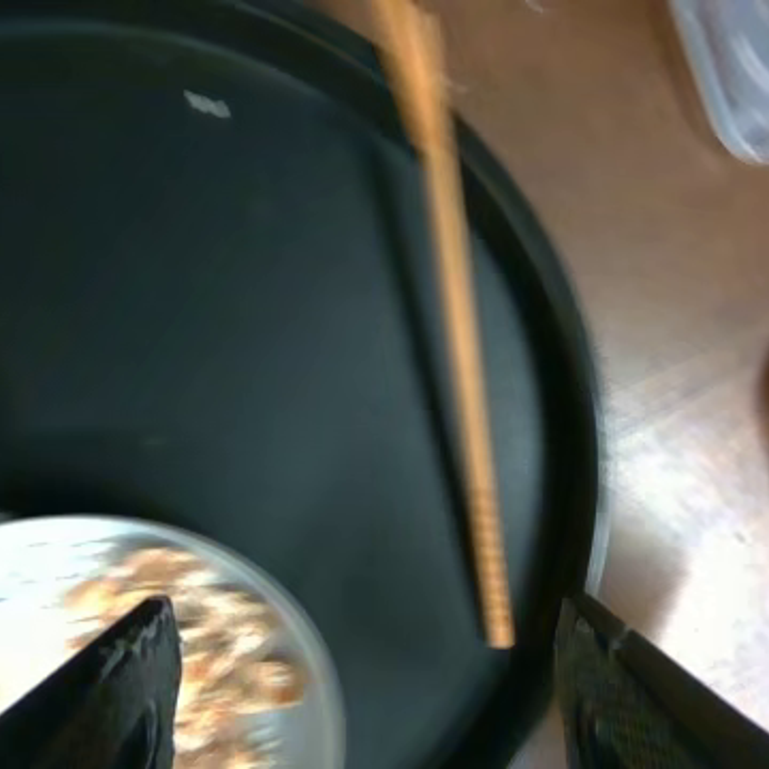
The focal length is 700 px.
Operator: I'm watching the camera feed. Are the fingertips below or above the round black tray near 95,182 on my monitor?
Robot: below
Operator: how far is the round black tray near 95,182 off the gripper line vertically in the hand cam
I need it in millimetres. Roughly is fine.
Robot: 32 up
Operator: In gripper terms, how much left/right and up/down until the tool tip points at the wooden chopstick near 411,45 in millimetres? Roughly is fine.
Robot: 14 to the right and 73 up
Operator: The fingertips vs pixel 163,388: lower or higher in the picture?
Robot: lower
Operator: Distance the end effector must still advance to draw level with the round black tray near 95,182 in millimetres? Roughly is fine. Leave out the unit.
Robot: 162
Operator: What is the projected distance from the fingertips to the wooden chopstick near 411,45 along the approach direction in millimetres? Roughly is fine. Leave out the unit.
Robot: 207
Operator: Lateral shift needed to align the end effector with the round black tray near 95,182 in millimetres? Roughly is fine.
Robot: 91 to the left
